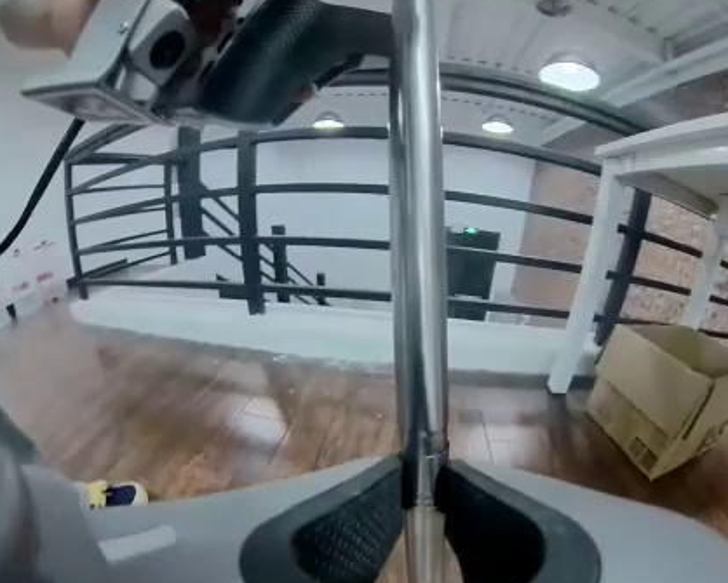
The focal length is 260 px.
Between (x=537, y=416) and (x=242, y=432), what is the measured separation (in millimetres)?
729

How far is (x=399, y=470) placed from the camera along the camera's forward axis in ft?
0.292

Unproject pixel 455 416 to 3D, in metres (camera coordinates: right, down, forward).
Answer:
(0.215, 0.306, 0.565)

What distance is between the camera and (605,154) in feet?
1.453

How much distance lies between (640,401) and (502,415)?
338 mm

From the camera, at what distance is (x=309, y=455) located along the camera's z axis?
1.613ft

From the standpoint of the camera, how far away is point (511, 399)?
60.4cm

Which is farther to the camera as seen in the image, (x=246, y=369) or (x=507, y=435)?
(x=246, y=369)

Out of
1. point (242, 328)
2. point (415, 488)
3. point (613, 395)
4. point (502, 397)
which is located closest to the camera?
point (415, 488)

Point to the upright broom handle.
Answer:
(418,242)

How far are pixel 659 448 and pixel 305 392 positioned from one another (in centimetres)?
86.9

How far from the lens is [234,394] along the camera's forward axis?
26.46 inches

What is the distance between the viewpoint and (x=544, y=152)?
2.068 feet

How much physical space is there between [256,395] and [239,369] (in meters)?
0.152

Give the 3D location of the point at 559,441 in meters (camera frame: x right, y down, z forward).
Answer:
(0.446, 0.345, 0.436)

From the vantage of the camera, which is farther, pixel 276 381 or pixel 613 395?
pixel 276 381

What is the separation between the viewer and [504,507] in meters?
0.055

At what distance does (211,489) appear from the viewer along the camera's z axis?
0.397 metres
